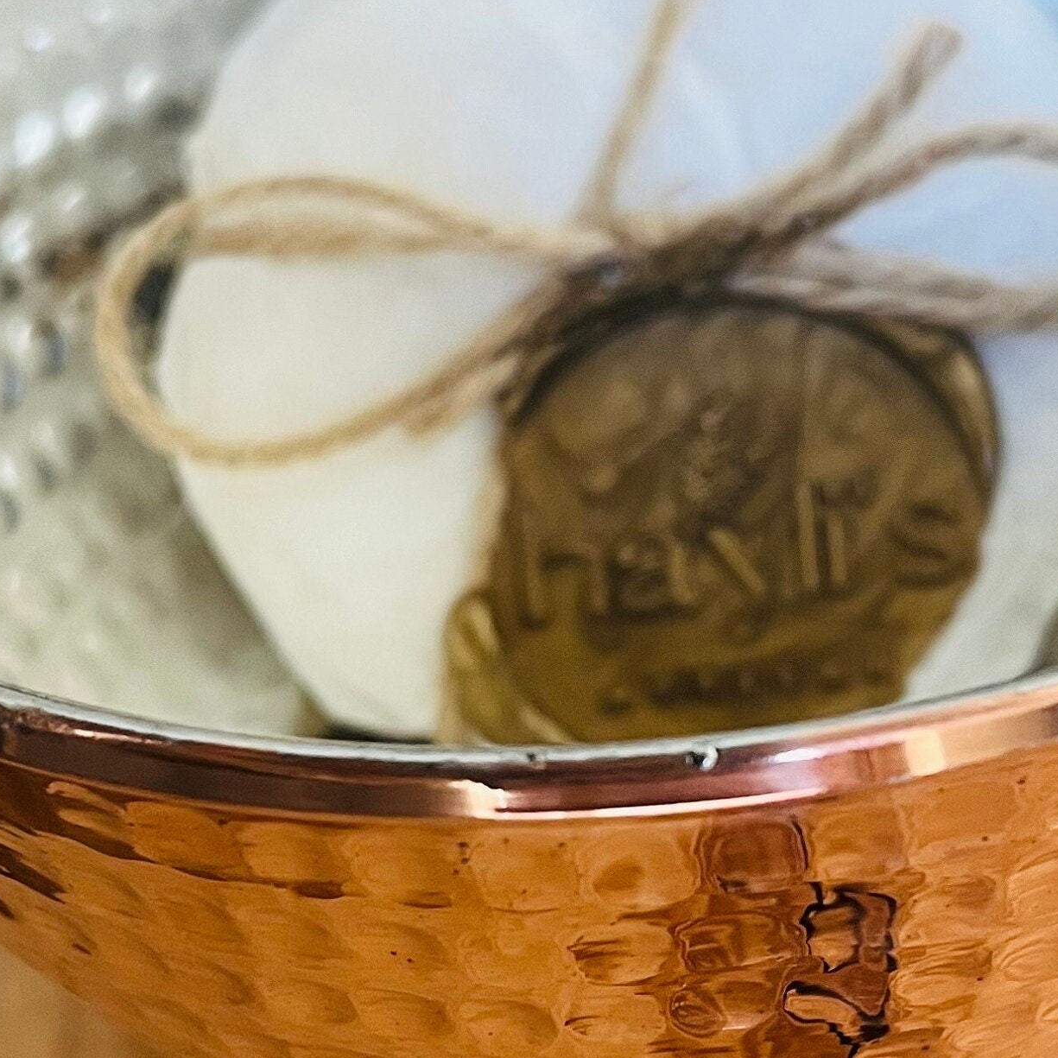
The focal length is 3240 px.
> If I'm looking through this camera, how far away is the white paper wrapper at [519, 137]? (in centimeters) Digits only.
25.6
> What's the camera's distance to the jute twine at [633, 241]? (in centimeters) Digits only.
25.7
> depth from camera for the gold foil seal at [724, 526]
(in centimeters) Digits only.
25.0
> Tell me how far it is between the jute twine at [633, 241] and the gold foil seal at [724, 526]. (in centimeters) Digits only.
2.5
